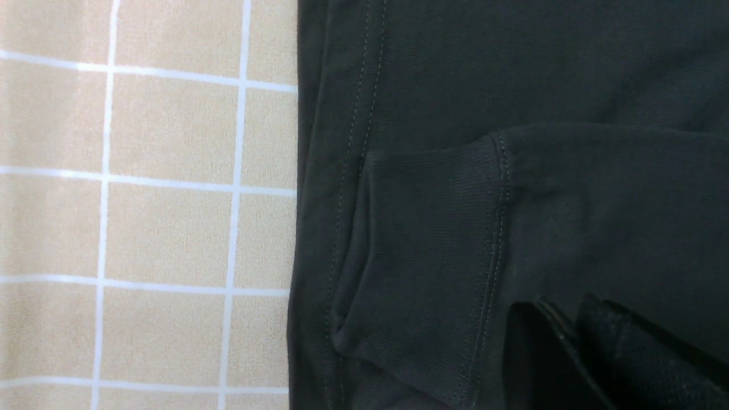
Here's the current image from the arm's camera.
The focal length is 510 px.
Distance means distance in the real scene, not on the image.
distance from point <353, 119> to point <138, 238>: 91mm.
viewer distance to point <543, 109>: 204mm.
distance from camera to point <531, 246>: 204mm.
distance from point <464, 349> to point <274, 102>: 120mm.
